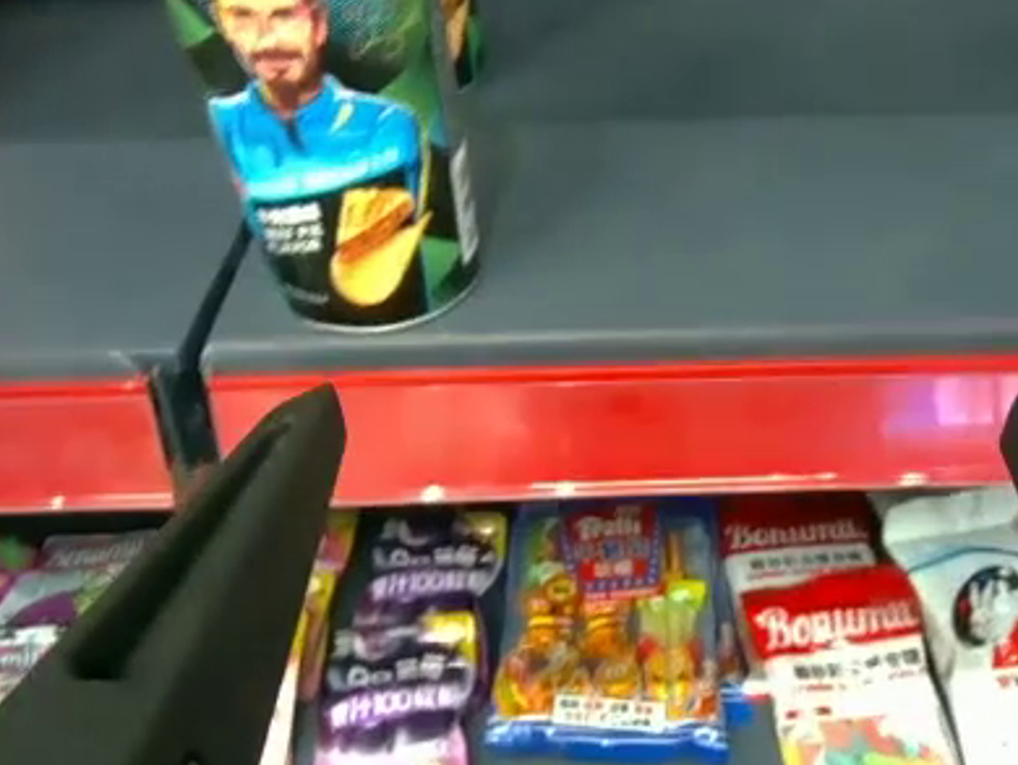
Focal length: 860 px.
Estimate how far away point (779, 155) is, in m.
0.32
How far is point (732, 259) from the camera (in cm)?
27.2
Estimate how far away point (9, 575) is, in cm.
67.6
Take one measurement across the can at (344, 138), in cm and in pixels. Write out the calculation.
Real size ≈ 6.0 cm
Edges: (228, 159), (456, 119)
Size in the image = sqrt((456 - 228)^2 + (159 - 119)^2) = 231 px
